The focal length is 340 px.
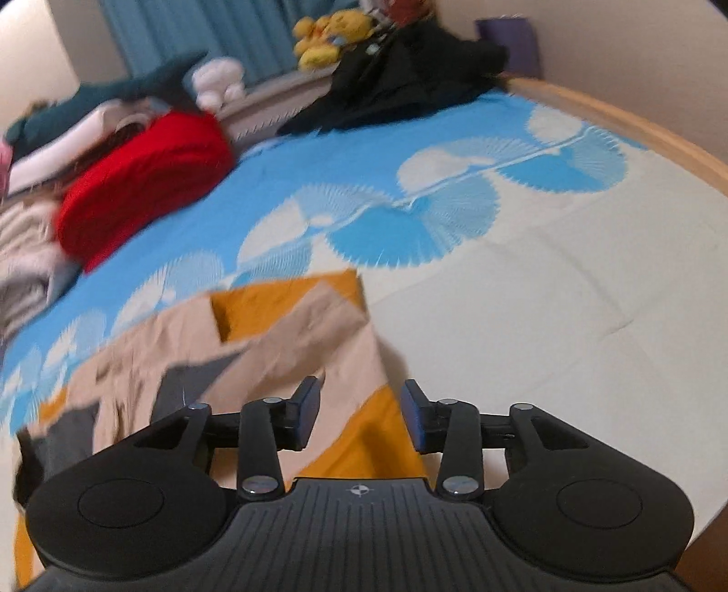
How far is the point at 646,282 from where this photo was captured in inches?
10.85

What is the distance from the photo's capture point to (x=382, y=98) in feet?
2.566

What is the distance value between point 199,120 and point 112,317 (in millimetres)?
624

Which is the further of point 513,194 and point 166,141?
point 166,141

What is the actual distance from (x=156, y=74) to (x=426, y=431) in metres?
1.117

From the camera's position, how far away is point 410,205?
49.1cm

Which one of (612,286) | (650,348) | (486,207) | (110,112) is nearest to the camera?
(650,348)

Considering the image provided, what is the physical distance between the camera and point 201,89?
3.396 feet

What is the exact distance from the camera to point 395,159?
0.618 m

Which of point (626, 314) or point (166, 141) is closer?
point (626, 314)

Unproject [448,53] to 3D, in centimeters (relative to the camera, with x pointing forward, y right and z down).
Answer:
(68.3, 22.5, -66.3)

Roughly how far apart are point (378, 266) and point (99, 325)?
60.7cm

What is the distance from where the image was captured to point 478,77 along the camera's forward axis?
2.390ft

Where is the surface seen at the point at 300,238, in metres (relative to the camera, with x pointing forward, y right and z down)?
(0.517, -0.096, -0.110)

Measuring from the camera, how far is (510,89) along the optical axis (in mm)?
724

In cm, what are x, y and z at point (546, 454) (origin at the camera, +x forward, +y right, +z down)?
(6.3, 4.1, 3.2)

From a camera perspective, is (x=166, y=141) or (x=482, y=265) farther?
(x=166, y=141)

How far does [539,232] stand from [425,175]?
0.243 meters

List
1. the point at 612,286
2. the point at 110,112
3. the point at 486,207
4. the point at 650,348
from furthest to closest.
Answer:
the point at 110,112 → the point at 486,207 → the point at 612,286 → the point at 650,348

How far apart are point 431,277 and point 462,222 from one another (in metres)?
0.108

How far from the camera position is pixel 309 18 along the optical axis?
1.066 meters

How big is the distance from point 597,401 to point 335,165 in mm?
643

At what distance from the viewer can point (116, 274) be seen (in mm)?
709
